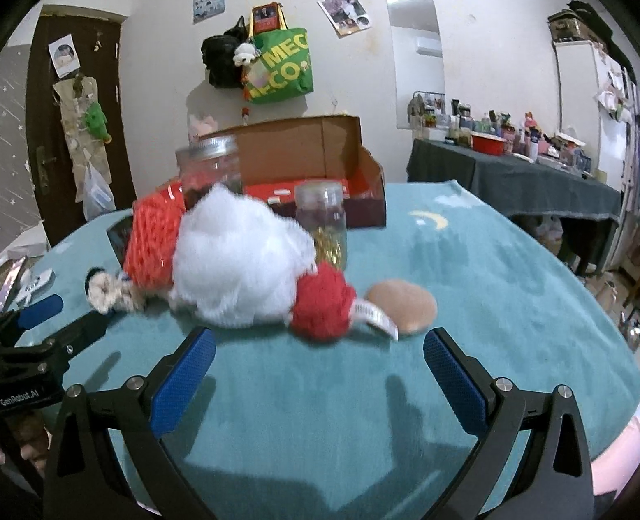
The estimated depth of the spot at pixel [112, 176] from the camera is 115.4 cm.
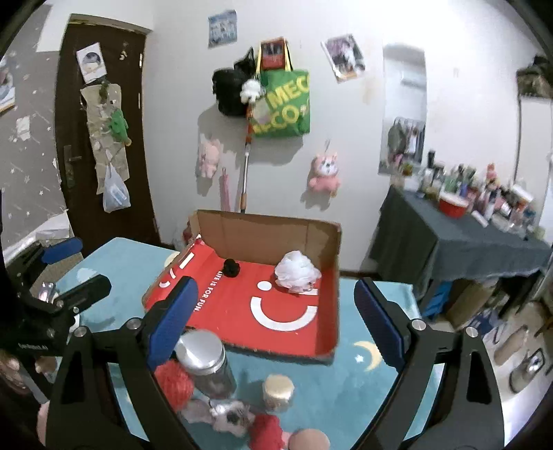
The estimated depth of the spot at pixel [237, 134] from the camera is 126.4 cm.
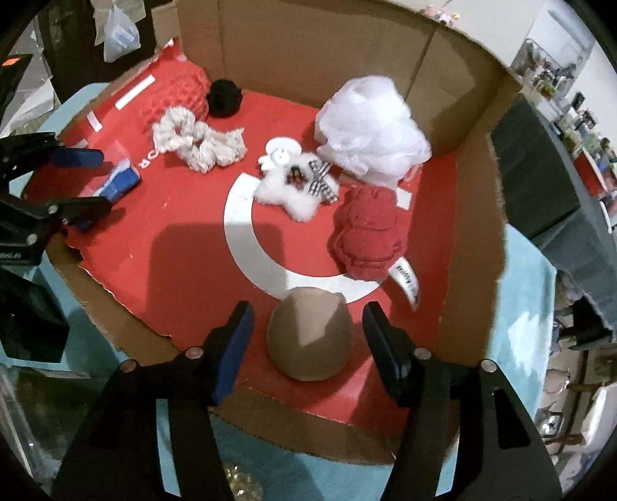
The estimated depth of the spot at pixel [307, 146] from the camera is 20.1 cm.
